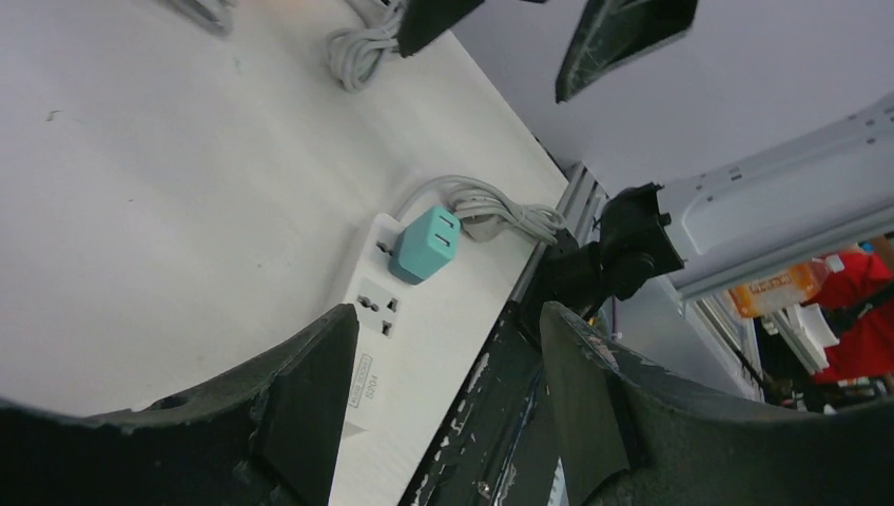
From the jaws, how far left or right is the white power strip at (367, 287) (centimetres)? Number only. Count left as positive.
5.6

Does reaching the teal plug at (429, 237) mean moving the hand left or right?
left

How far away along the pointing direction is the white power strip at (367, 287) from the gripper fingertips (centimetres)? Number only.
10.0

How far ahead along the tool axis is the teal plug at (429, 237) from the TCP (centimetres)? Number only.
12.0

